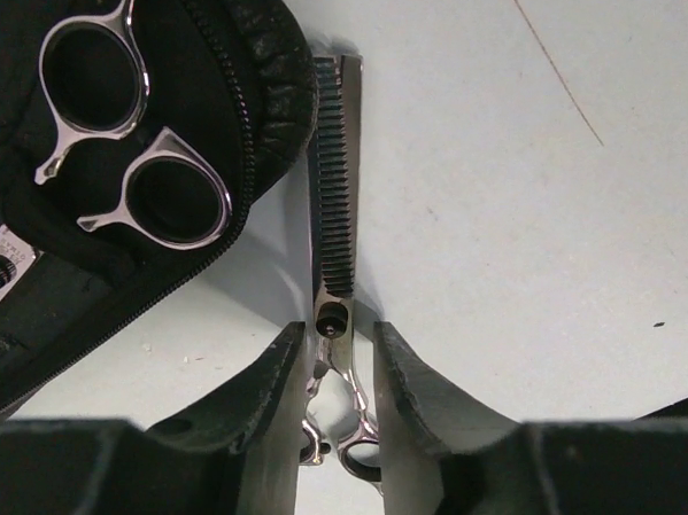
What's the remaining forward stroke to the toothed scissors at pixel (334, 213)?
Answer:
0.9 cm
